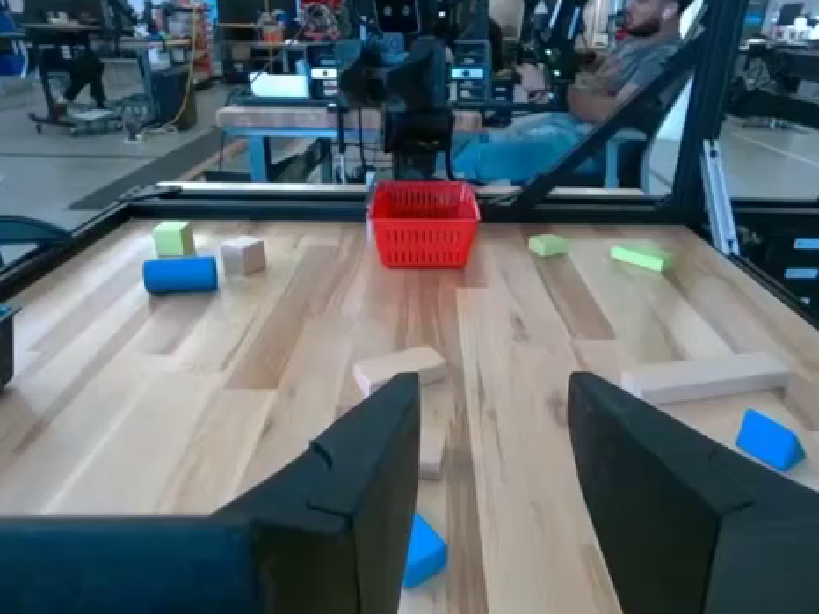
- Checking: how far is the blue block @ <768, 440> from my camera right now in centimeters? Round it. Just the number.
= 34
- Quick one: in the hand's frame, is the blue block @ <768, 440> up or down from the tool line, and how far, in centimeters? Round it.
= 14 down
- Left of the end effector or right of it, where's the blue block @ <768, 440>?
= right
